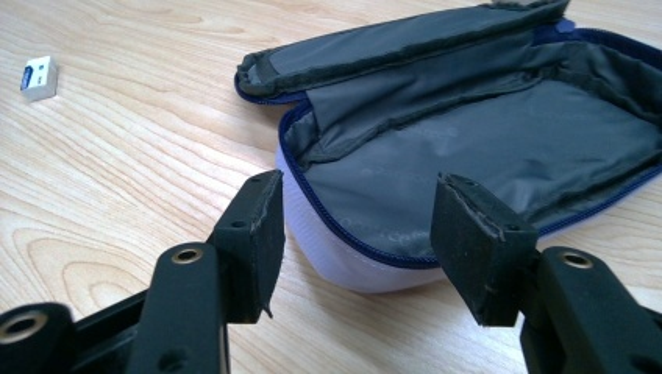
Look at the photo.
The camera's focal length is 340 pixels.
How far would I have to move to get from the point at [284, 326] to the eraser at [39, 77] in a straight line? Report lengths in metres. Roughly 0.268m.
Can you tell me whether the eraser at [39, 77] or the pencil case at [469, 147] is closer to the camera? That would be the pencil case.
How far does the camera sit from the point at [185, 156]? Report lengths in metres. I'd say 0.216m.
If you measured from the camera, would the point at [598, 55] or the point at [284, 326] be closer? Should be the point at [284, 326].
